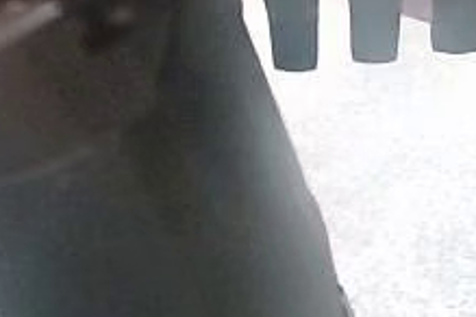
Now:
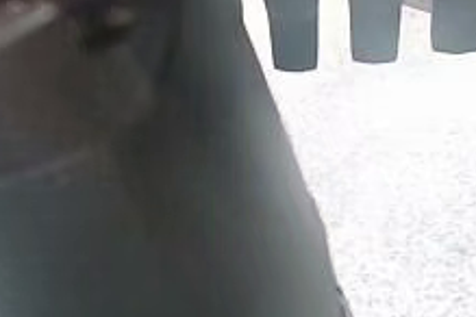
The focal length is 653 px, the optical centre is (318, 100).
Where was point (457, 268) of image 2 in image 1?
out of view
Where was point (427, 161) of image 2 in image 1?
[455, 178]
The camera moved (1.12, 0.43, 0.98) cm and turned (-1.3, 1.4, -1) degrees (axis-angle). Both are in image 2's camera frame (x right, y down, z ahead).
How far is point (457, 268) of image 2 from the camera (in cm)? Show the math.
Match in image 1: out of view, so can't triangulate
Depth by eye ≈ 52.0 cm
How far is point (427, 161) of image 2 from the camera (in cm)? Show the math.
Match in image 1: (455, 178)
Lens distortion: small
Corrected for the turn = (455, 178) rotated by (1.3, -1.4, 1) degrees = (437, 165)
Shift in x = 437 - 427 = 10 px
Pixels from centre = 437 - 318 = 119 px
Depth = (focal length × move right - pixels from centre × move ahead) / shift = (653 × 1.12 - 119 × 0.98) / 10 = (731.36 - 116.62) / 10 = 614.74 / 10 = 61.5 cm
